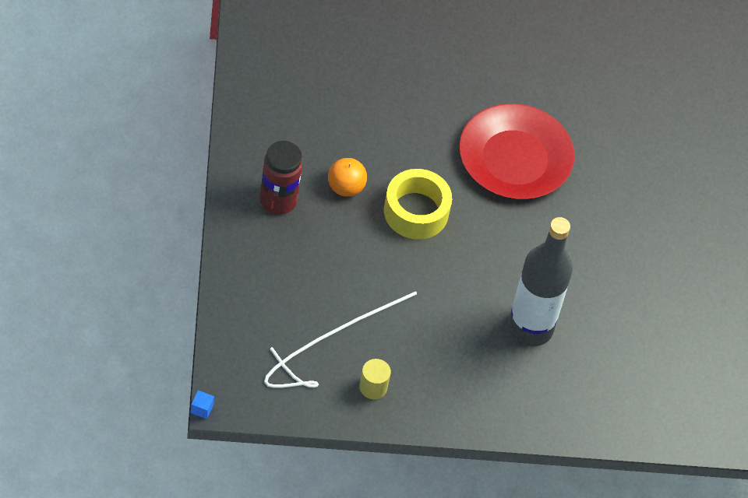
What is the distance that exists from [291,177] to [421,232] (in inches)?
9.47

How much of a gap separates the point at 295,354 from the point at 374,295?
0.175 m

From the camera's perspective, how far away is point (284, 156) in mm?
4322

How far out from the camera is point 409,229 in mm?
4401

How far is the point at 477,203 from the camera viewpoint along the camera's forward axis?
447.5cm

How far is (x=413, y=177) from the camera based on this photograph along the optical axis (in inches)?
174.48

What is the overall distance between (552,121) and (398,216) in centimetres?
35.0

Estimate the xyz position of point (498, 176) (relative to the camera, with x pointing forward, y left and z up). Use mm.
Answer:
(4504, -209, 122)

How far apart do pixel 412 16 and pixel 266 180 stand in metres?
0.497

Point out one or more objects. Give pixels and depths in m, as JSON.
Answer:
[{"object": "cylinder", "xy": [375, 379], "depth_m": 4.213}, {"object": "jar", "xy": [280, 177], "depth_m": 4.325}]

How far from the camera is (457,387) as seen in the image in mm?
4279

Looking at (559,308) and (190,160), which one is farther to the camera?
(190,160)

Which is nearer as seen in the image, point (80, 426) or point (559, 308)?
point (559, 308)

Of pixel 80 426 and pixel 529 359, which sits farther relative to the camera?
pixel 80 426

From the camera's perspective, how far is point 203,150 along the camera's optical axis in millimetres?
5243

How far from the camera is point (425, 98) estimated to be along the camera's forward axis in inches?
180.34

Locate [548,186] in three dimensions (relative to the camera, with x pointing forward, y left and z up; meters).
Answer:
(4.487, -0.291, 0.105)

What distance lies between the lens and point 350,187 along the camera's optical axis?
14.480ft
